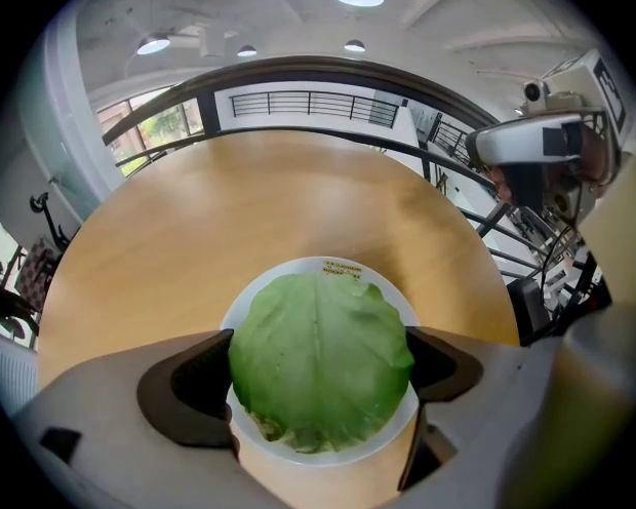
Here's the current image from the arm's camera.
**Question:** how far away is the spot at pixel <210, 202> from the camera in this shot
**Answer:** 0.186 m.

**Question:** What's the distance from my viewpoint to the spot at pixel <177, 272>?
**Answer:** 0.124 m.

**Question:** does the spot at pixel <200, 313> exceed 0.24 m in distance from the camera
**Answer:** No.

**Question:** Checking: how far is the spot at pixel <379, 132> from my camera right now?
**Answer:** 4.296 m.

**Question:** In terms of distance to the camera, which is greater: the spot at pixel <270, 244> or the spot at pixel <343, 116>?
**Answer:** The spot at pixel <343, 116>.

**Question:** How far off is the spot at pixel <343, 116> from the spot at pixel <379, 132>?
**Answer:** 1.354 m.

**Question:** Compute the norm of the vector from the spot at pixel <270, 244> to the spot at pixel <210, 202>.
**Answer:** 0.126 m.

**Question:** Looking at this photo, what's the depth of the spot at pixel <384, 249>?
**Answer:** 0.150 m.

